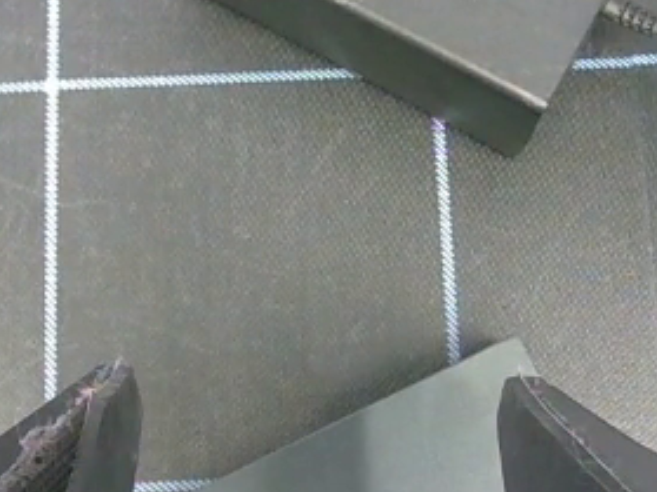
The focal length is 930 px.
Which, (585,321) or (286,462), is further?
(585,321)

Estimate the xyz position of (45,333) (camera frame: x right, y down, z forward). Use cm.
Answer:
(-7.3, 2.3, 23.9)

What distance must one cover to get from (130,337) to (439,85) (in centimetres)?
10.1

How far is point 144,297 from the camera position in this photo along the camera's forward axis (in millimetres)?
241

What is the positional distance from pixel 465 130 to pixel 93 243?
0.334 feet

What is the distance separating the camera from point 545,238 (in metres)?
0.244

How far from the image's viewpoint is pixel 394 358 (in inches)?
9.33

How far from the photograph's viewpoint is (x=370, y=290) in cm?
24.1

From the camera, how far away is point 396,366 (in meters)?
0.237

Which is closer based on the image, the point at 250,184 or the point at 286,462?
the point at 286,462

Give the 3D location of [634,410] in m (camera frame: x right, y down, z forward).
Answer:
(0.079, 0.042, 0.234)

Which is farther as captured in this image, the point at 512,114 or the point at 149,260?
the point at 149,260

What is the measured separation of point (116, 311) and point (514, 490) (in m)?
0.132

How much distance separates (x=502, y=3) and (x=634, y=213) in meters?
0.068

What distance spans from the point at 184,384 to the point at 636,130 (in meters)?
0.138

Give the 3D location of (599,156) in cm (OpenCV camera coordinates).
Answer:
(7.3, -2.4, 24.8)

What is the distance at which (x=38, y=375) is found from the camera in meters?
0.236

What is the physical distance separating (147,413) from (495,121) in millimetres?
114

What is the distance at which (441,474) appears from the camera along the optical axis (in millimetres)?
208

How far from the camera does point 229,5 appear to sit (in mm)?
252

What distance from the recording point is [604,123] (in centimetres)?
25.0
